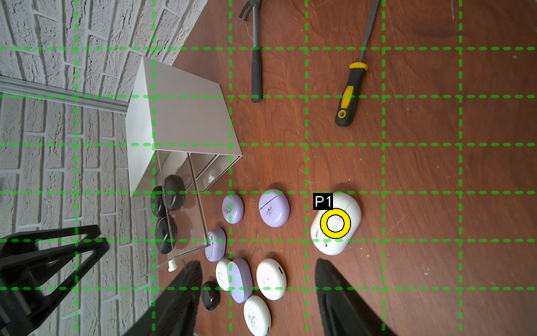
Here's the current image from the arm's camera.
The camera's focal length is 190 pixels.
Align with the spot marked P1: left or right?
right
